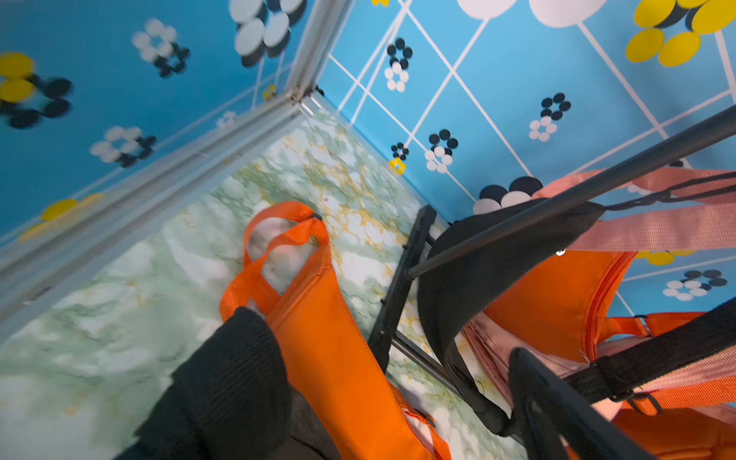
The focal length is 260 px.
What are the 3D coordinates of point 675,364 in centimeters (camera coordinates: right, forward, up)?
(22.7, 19.8, -10.8)

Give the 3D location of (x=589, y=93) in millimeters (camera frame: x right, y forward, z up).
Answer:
(289, 356, 159)

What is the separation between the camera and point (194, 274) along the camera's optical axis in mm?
276

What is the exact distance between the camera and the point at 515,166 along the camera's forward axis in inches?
18.00

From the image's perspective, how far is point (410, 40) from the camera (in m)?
0.40

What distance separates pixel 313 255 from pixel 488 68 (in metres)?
0.36

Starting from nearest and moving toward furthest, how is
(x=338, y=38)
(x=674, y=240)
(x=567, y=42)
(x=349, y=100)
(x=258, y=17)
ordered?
(x=674, y=240) < (x=258, y=17) < (x=567, y=42) < (x=338, y=38) < (x=349, y=100)

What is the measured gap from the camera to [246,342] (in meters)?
0.08

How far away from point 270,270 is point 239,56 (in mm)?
256

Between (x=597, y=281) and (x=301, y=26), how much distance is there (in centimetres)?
58.9

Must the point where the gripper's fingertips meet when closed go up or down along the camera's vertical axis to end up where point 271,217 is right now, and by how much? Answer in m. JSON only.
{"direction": "up", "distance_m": 0.050}

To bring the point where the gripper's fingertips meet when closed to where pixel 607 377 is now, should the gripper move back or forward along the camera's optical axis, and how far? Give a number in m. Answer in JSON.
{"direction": "forward", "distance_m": 0.130}

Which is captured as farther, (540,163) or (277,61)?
(540,163)

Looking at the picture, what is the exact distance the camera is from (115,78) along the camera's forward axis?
21.7cm

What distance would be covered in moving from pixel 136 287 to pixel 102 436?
0.355 feet

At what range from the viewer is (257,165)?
14.29 inches

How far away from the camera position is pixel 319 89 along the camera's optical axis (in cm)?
50.8

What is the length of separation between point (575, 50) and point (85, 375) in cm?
60.2

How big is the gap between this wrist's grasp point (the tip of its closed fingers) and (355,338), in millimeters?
238

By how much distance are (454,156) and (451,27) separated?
0.19m

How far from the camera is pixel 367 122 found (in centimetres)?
51.2

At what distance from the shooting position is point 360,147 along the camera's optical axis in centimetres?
49.6

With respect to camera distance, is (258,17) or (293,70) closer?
(258,17)

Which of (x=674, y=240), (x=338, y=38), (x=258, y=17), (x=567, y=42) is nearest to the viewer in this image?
(x=674, y=240)

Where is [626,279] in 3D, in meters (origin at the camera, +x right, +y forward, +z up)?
(0.486, 0.509, -0.118)

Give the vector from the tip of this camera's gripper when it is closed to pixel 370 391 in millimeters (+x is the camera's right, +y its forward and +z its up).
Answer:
(-12, 206, -142)

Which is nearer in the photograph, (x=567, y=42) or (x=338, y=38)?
(x=567, y=42)
